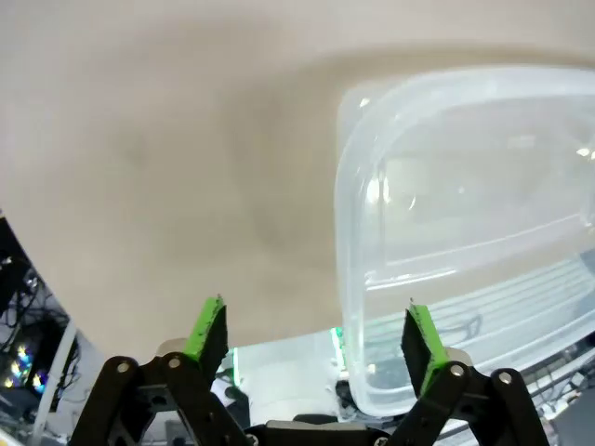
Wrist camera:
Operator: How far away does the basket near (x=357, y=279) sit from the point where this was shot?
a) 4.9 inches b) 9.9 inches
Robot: b)
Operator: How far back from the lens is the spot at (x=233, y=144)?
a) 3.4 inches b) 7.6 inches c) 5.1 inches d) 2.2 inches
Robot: b)
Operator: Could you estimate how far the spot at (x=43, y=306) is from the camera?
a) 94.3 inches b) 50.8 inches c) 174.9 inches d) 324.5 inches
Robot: b)
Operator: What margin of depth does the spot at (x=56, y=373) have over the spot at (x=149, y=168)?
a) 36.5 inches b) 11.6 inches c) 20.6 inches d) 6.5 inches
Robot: a)
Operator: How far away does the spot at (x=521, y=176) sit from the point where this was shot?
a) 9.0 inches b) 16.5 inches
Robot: a)
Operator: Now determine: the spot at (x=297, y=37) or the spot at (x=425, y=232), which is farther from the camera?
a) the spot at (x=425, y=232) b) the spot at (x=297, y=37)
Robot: a)
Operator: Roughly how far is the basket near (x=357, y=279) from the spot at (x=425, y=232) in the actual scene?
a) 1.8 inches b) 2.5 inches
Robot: b)
